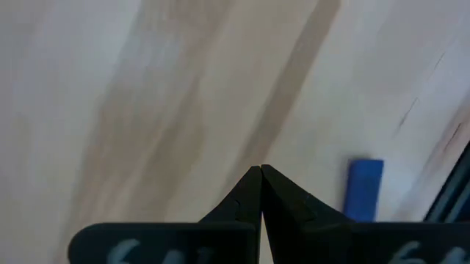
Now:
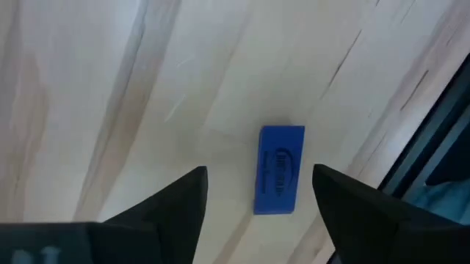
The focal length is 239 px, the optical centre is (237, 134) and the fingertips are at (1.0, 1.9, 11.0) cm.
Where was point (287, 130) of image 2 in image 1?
[371, 164]
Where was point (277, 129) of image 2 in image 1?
[365, 162]
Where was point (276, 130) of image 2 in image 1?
[363, 164]
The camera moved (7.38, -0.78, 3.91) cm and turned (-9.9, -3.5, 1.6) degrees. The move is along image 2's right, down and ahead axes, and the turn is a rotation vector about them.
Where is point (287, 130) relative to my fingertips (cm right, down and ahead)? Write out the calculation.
Same point in image 1: (371, 164)
Lens distortion: small
With the camera's turn undone = (371, 164) rotated by (9.9, 3.5, -1.6) degrees = (390, 119)
Parallax in x = 390 - 287 = 103 px
Pixels from centre = 390 - 237 = 153 px
Depth = (focal length · move right - pixels from centre · move ahead) / parallax = (239 · 7.38 - 153 · 3.91) / 103 = (1763.82 - 598.23) / 103 = 1165.59 / 103 = 11.3 cm
Right of the camera = (x - centre x) · depth / focal length = (287 - 237) · 11.3 / 239 = 2.4 cm
Down from the camera = (y - centre y) · depth / focal length = (130 - 134) · 11.3 / 239 = -0.2 cm
Offset = (right, down, depth) - fingertips = (2.4, -0.2, 11.3) - (1.0, 1.9, 11.0) = (1.4, -2.1, 0.3) cm
Between the fingers? no
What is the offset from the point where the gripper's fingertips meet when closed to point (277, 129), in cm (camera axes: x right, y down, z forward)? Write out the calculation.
Same point in image 1: (365, 162)
Lens distortion: small
With the camera's turn undone = (365, 162) rotated by (9.9, 3.5, -1.6) degrees = (384, 117)
Parallax in x = 384 - 277 = 107 px
Pixels from centre = 384 - 237 = 147 px
Depth = (focal length · move right - pixels from centre · move ahead) / parallax = (239 · 7.38 - 147 · 3.91) / 107 = (1763.82 - 574.77) / 107 = 1189.05 / 107 = 11.1 cm
Right of the camera = (x - centre x) · depth / focal length = (277 - 237) · 11.1 / 239 = 1.9 cm
Down from the camera = (y - centre y) · depth / focal length = (129 - 134) · 11.1 / 239 = -0.2 cm
Offset = (right, down, depth) - fingertips = (1.9, -0.2, 11.1) - (1.0, 1.9, 11.0) = (0.9, -2.1, 0.1) cm
Between the fingers? no
